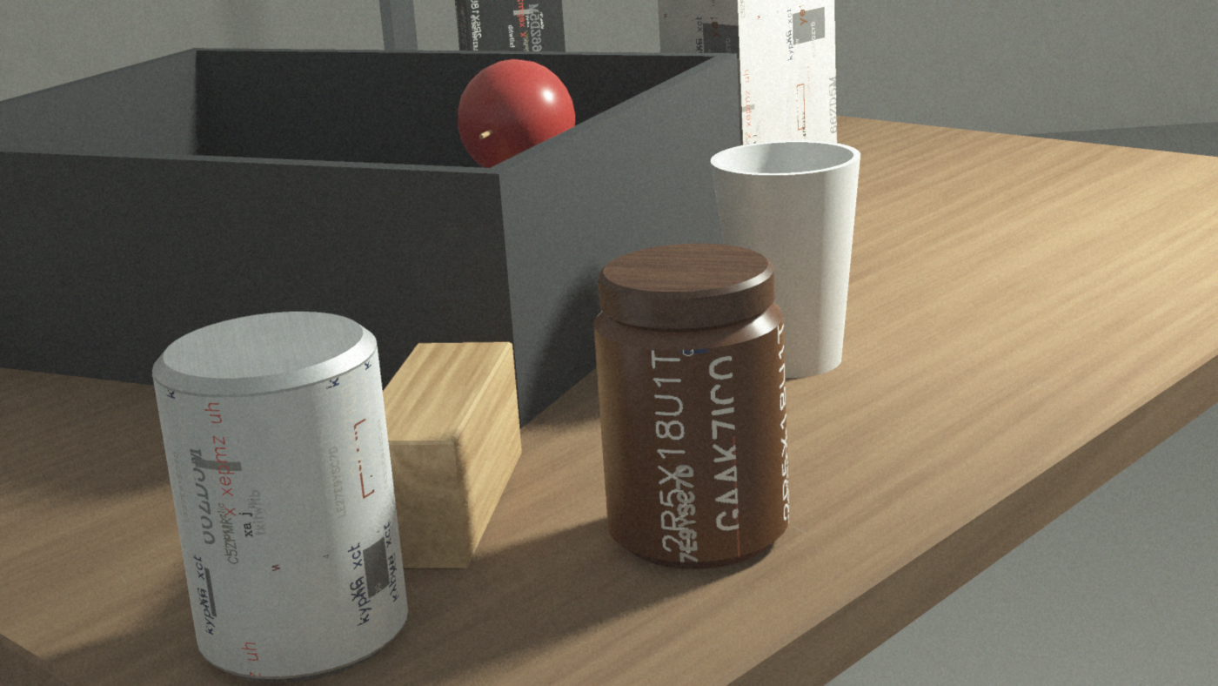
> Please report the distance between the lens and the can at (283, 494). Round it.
52 centimetres
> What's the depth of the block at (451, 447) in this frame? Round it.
60 centimetres
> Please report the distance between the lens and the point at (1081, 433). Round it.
71 centimetres
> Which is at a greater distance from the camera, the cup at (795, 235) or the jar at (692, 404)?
the cup
